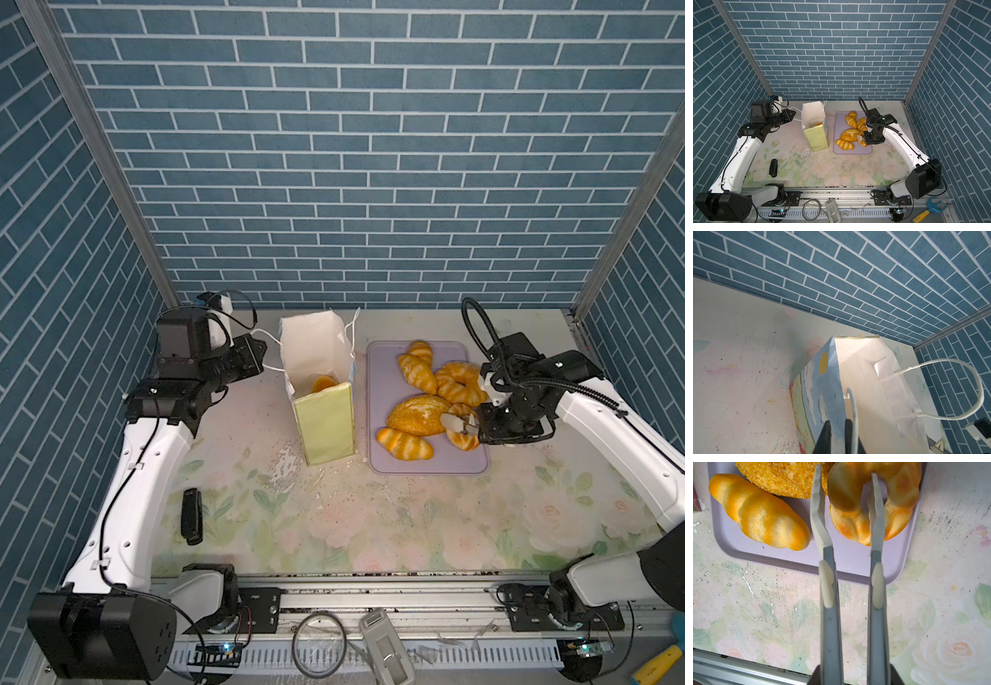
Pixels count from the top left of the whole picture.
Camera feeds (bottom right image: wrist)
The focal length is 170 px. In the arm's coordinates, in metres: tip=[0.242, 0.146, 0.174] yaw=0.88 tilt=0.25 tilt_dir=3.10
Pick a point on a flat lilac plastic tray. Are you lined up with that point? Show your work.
Flat lilac plastic tray: pixel (855, 562)
Going straight down, the gripper lands at: (867, 582)
Error right in the picture: about -0.018 m
Error up in the picture: about 0.025 m
Picture right, in the arm's axes = (cos(yaw), sin(yaw)) = (cos(0.88), sin(0.88)) = (0.637, 0.771)
Picture up, in the arm's axes = (-sin(yaw), cos(yaw)) = (-0.771, 0.637)
Move = error right * picture right + error up * picture up = -0.018 * (0.637, 0.771) + 0.025 * (-0.771, 0.637) = (-0.031, 0.002) m
New position = tip + move = (0.242, 0.146) + (-0.031, 0.002) = (0.211, 0.148) m
Distance to move = sqrt((-0.031)^2 + 0.002^2) = 0.031 m
Lined up (within 0.02 m)? 0.031 >= 0.02, so no
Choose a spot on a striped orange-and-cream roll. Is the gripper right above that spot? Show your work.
Striped orange-and-cream roll: pixel (761, 513)
Going straight down, the gripper lands at: (867, 582)
Error right in the picture: about -0.118 m
Error up in the picture: about 0.084 m
Picture right, in the arm's axes = (cos(yaw), sin(yaw)) = (cos(0.88), sin(0.88)) = (0.637, 0.771)
Picture up, in the arm's axes = (-sin(yaw), cos(yaw)) = (-0.771, 0.637)
Move = error right * picture right + error up * picture up = -0.118 * (0.637, 0.771) + 0.084 * (-0.771, 0.637) = (-0.140, -0.037) m
New position = tip + move = (0.242, 0.146) + (-0.140, -0.037) = (0.102, 0.109) m
Distance to move = sqrt((-0.140)^2 + (-0.037)^2) = 0.145 m
Lined up (within 0.02 m)? 0.145 >= 0.02, so no
